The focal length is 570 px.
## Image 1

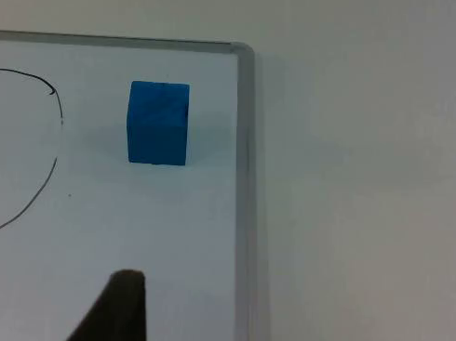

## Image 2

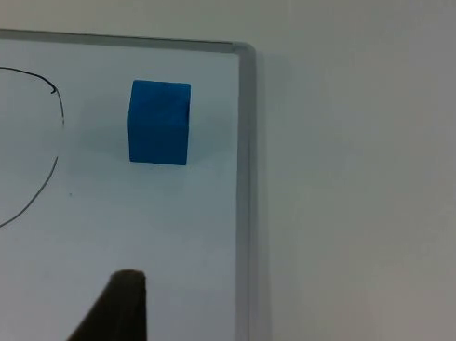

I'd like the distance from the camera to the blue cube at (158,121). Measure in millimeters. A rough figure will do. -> 443 millimetres
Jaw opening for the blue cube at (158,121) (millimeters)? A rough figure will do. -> 48 millimetres
